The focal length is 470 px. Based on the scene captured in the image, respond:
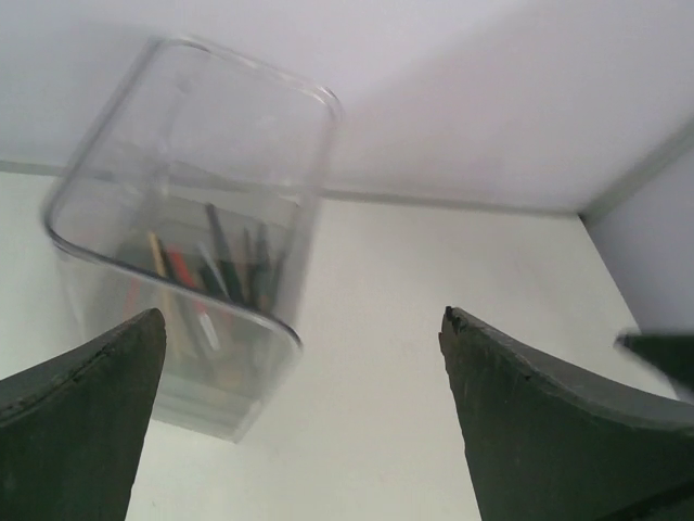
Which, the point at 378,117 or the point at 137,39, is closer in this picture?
the point at 137,39

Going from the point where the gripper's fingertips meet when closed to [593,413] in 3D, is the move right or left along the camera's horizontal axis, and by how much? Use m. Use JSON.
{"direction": "right", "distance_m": 0.052}

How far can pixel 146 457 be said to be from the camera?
1.617ft

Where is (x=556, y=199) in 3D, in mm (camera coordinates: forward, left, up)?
(971, -418, 123)

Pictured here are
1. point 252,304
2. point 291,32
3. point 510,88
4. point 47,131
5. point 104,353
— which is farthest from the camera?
point 510,88

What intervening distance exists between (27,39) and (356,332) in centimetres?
54.6

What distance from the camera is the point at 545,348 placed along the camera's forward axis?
0.786 m

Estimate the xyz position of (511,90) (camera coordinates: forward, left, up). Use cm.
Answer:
(70.2, -23.8, 24.8)

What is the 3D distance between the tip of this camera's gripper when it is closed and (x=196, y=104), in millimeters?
372

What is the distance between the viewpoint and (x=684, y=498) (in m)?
0.060

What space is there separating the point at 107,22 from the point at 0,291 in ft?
1.118

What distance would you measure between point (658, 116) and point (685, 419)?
3.016ft

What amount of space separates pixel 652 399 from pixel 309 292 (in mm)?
609

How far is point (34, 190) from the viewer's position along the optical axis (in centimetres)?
60.6

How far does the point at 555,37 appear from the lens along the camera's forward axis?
0.636 meters

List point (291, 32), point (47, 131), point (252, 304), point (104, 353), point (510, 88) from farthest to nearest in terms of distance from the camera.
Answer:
1. point (510, 88)
2. point (47, 131)
3. point (291, 32)
4. point (252, 304)
5. point (104, 353)

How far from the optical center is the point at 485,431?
0.378 ft

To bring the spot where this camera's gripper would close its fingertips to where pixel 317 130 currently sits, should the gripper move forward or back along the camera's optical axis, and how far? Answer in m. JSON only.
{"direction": "forward", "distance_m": 0.313}

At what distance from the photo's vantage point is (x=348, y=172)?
0.786 m

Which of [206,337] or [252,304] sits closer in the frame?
[206,337]

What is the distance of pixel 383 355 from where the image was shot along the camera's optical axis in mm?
671

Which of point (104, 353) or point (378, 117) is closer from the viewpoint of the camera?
point (104, 353)

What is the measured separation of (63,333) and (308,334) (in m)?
0.308

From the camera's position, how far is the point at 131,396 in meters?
0.115

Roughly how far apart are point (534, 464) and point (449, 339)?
5.3 cm

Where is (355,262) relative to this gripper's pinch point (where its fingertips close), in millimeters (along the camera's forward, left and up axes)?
(593, -26, 16)

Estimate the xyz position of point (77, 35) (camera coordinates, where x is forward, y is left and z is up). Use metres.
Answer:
(0.505, 0.308, 0.258)
